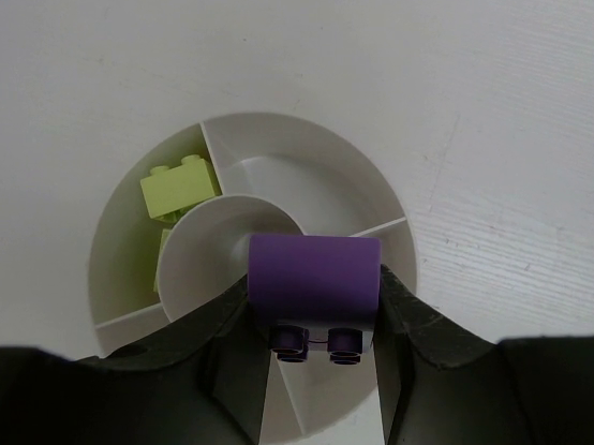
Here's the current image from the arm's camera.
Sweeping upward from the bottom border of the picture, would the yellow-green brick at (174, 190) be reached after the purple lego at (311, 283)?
Yes

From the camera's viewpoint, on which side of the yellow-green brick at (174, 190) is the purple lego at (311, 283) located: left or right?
Right

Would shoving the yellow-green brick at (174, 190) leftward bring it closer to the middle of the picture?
No

